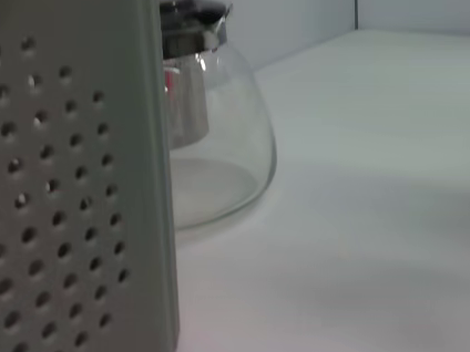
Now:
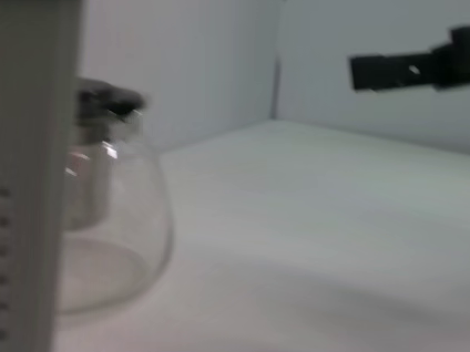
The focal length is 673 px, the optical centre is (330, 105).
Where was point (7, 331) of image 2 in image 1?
[124, 243]
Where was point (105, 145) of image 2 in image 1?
[197, 58]
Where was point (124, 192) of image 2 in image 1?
[221, 105]
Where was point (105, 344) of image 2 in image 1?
[225, 256]
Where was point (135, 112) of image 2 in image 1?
[221, 21]
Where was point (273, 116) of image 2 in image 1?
[356, 27]
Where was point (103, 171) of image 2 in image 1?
[198, 85]
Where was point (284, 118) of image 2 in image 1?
[367, 28]
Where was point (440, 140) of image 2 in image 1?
out of view
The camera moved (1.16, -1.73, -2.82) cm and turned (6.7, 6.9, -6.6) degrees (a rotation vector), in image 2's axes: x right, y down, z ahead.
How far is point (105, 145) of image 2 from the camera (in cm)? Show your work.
Match in image 1: (197, 58)
Lens distortion: small
With the camera's turn undone = (197, 58) rotated by (-6.7, -6.9, 6.6) degrees = (113, 116)
Disparity in y = 116 - 145 = -29 px
Pixels from centre = 116 - 105 = 11 px
Depth = (focal length * move down - pixels from centre * move ahead) / disparity = (673 * (-1.73) - 11 * (-2.82)) / (-29) = (-1164.29 - (-31.02)) / (-29) = -1133.27 / (-29) = 39.1 cm
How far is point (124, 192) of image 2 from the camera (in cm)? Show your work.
Match in image 1: (221, 105)
Lens distortion: small
With the camera's turn undone = (221, 105) rotated by (-6.7, -6.9, 6.6) degrees = (131, 167)
Disparity in y = 167 - 192 = -25 px
Pixels from centre = 167 - 105 = 62 px
Depth = (focal length * move down - pixels from centre * move ahead) / disparity = (673 * (-1.73) - 62 * (-2.82)) / (-25) = (-1164.29 - (-174.84)) / (-25) = -989.45 / (-25) = 39.6 cm
